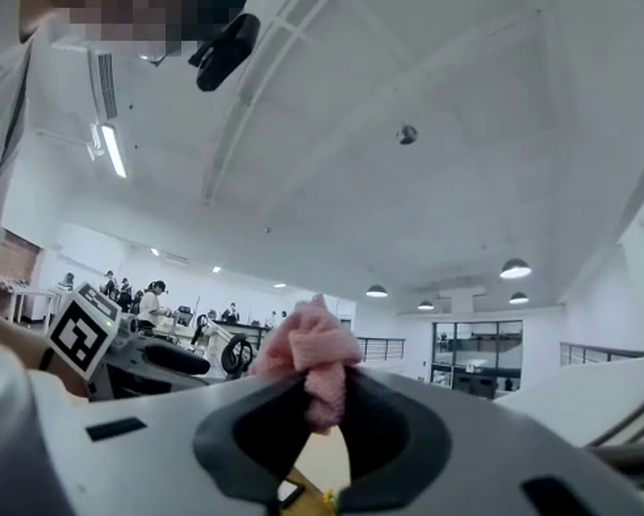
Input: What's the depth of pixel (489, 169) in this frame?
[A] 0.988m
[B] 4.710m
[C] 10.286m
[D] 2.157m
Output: [D]
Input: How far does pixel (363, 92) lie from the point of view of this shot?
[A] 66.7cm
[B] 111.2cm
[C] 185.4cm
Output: [C]
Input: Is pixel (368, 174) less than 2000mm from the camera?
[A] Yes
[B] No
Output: [B]
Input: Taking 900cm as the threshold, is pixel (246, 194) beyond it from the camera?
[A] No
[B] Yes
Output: [A]
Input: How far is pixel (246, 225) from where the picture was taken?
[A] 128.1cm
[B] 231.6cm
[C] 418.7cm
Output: [C]
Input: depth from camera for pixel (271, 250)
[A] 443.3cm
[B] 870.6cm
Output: [A]
